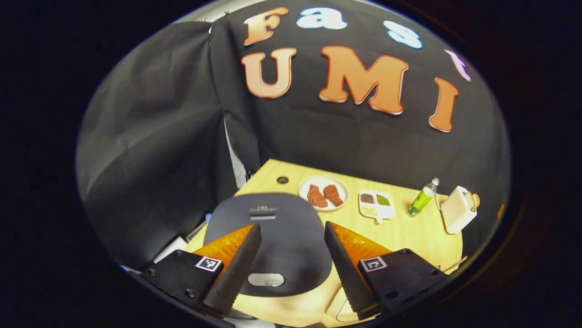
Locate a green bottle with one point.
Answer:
(422, 198)

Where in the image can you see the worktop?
(409, 230)

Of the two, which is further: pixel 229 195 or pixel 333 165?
pixel 229 195

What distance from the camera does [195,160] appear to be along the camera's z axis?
2.500ft

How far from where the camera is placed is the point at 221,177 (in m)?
1.08

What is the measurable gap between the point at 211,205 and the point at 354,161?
113.2 centimetres

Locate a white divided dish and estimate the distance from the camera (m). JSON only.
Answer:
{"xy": [376, 205], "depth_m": 0.477}

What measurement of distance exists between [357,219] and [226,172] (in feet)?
3.45

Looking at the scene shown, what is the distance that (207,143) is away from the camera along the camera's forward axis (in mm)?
824

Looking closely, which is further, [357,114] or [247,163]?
[247,163]

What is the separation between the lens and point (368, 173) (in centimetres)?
68.9

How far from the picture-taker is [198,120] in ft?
2.24

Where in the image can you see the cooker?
(277, 237)

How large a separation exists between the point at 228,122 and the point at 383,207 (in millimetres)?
1051

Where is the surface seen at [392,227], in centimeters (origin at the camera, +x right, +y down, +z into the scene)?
(36.6, 25.3, 38.9)

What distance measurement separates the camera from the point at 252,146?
103.2 cm

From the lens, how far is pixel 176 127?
553mm

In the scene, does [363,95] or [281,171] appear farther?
[281,171]

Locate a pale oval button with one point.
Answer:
(266, 279)

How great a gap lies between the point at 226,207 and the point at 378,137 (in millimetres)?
658

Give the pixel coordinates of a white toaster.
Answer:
(458,209)

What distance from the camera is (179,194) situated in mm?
689

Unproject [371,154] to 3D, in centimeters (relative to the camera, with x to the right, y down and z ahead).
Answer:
(38.6, -6.2, 62.5)
